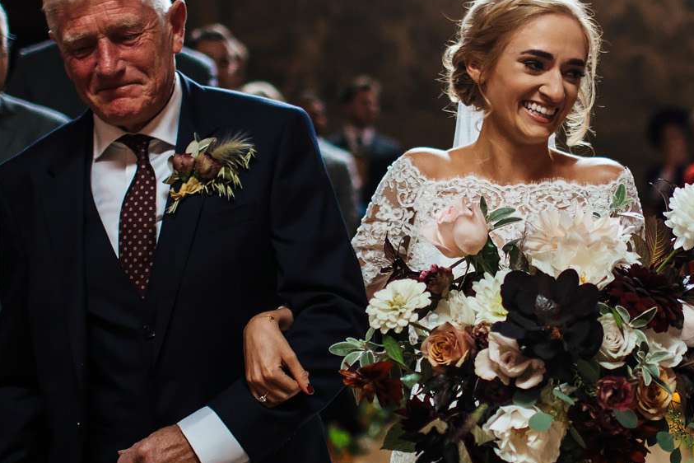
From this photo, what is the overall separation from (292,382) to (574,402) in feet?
1.50

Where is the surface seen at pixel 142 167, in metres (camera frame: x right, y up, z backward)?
(-0.36, 0.11, -2.65)

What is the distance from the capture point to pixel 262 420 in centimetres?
245

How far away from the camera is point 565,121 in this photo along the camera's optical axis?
355cm

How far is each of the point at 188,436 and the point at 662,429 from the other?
2.50 ft

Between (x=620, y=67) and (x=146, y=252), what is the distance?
36.1 ft

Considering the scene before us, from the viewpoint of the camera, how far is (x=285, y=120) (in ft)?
8.78

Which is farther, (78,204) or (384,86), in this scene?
(384,86)

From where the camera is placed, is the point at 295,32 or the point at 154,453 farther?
the point at 295,32

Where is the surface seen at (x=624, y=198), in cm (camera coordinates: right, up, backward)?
(45, 5, -244)

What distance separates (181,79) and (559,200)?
41.7 inches

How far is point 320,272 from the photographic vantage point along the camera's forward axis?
8.44 feet

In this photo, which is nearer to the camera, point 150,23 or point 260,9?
point 150,23

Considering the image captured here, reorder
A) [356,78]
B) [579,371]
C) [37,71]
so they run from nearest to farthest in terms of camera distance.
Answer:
1. [579,371]
2. [37,71]
3. [356,78]

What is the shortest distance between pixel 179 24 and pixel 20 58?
117 inches

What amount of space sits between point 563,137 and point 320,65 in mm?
9581

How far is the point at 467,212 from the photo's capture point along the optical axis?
7.79 feet

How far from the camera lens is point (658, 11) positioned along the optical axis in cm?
1307

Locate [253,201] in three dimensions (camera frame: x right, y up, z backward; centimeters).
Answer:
(-16, 5, -261)

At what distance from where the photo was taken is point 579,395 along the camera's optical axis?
227cm

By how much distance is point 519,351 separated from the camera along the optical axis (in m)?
2.26

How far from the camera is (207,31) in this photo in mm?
7751

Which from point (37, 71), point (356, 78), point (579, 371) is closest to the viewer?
point (579, 371)
